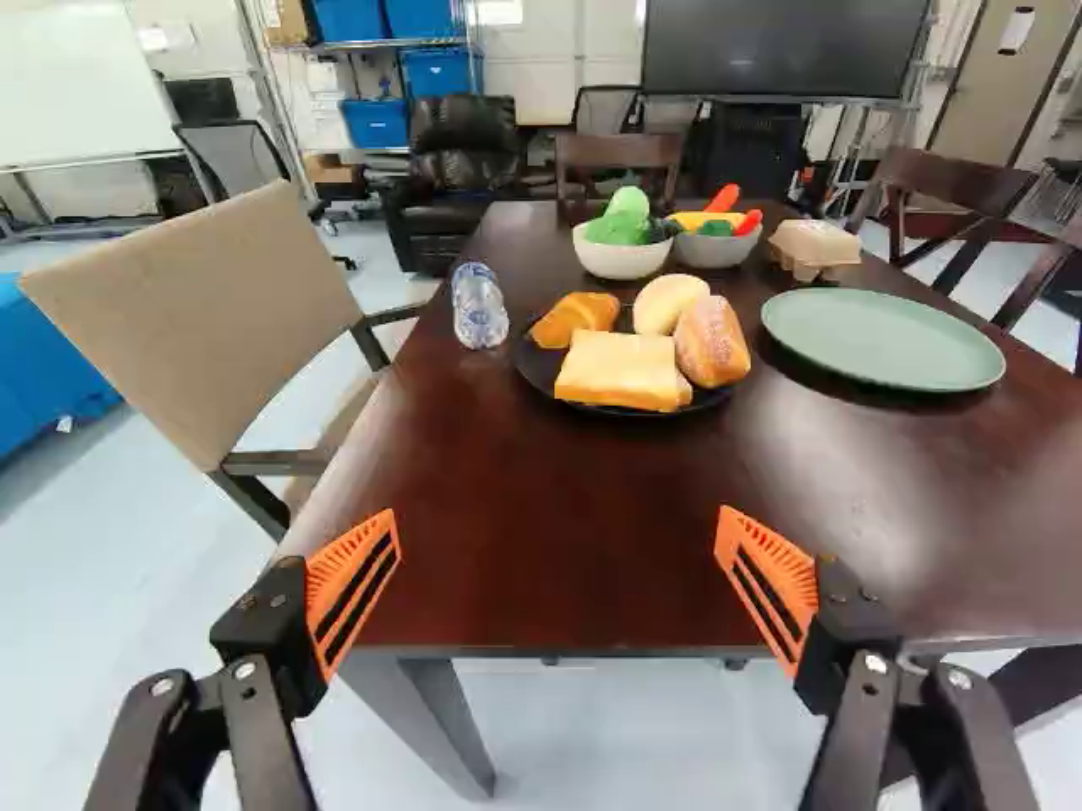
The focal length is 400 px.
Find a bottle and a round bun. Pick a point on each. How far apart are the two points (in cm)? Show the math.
Bottle: at (480, 306), depth ~ 47.7 cm
Round bun: at (670, 303), depth ~ 47.0 cm
Gap in the image plane ~ 22.3 cm
Depth gap = 47.7 - 47.0 = 0.7 cm
Distance = sqrt(gap in the image plane**2 + depth gap**2) = sqrt(22.3**2 + 0.7**2) = 22.3 cm
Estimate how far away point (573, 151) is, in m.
1.209
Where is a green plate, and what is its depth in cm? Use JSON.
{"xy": [883, 342], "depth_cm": 48.7}
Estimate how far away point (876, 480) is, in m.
0.321
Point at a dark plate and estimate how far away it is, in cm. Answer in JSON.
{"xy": [538, 379], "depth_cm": 41.9}
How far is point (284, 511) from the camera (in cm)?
65.9
